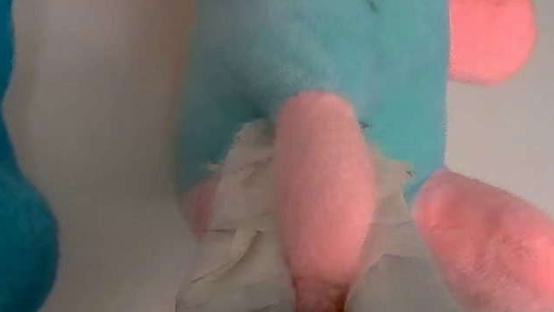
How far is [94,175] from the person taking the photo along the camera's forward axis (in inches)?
7.86

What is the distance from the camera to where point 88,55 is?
229 millimetres

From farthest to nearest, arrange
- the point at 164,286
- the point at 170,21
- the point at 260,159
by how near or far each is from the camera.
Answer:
1. the point at 170,21
2. the point at 164,286
3. the point at 260,159

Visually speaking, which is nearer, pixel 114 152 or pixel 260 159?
pixel 260 159

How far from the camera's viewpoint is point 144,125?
21.8cm

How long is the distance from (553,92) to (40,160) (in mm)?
290

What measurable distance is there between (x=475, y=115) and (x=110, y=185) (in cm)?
19.5

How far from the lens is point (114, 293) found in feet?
0.59

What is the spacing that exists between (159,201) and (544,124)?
227 mm

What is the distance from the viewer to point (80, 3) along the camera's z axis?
9.61 inches

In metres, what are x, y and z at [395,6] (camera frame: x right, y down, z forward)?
(0.030, -0.039, 0.151)

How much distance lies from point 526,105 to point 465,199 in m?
0.19

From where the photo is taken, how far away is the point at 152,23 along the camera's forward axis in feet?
0.82

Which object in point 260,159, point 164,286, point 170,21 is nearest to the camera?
point 260,159

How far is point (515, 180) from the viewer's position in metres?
0.29

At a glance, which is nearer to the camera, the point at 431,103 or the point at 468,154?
the point at 431,103

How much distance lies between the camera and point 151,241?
0.19 metres

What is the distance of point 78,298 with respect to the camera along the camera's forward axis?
0.17 metres

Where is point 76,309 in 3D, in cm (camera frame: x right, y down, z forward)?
(-6.2, 4.7, 17.3)

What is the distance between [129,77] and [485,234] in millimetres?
147

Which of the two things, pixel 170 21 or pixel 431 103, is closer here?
pixel 431 103

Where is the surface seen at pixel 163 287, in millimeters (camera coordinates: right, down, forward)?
(-38, 43, 187)
